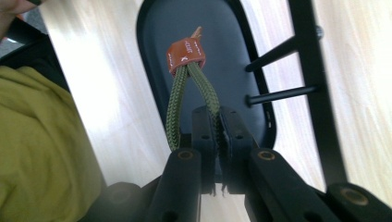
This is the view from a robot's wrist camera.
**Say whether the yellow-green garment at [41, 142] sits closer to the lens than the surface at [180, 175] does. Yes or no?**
no

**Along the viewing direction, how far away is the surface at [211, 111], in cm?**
11 centimeters

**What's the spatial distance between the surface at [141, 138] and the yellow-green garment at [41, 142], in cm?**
19 centimeters

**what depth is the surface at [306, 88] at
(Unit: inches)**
5 inches

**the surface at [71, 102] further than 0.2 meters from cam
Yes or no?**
yes

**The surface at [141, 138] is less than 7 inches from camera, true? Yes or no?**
no

